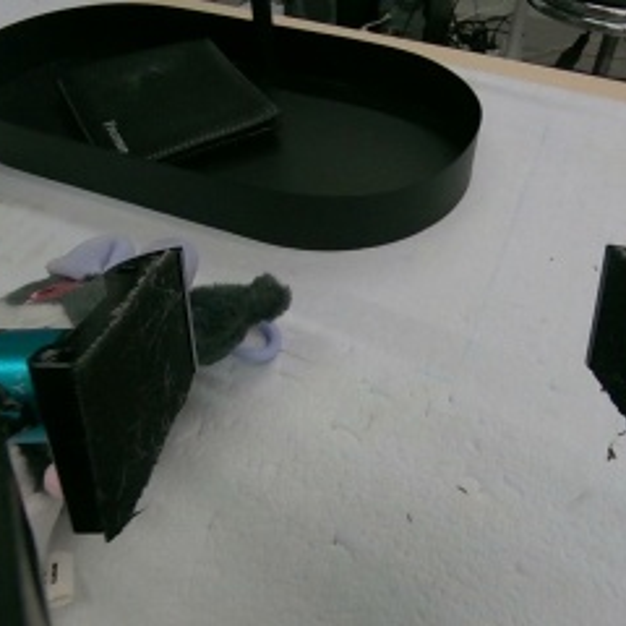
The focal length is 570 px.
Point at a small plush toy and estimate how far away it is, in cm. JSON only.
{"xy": [238, 314], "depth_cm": 17.7}
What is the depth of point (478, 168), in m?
0.297
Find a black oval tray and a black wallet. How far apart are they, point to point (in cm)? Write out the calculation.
Black oval tray: pixel (316, 217), depth ≈ 23.8 cm
Black wallet: pixel (165, 100), depth ≈ 30.4 cm
Difference in the image plane ≈ 11.3 cm
Depth difference = 30.4 − 23.8 = 6.6 cm
Straight-line distance = √(difference in the image plane² + depth difference²) = √(11.3² + 6.6²) = 13.1 cm
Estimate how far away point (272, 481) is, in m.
0.179
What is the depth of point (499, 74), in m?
0.399
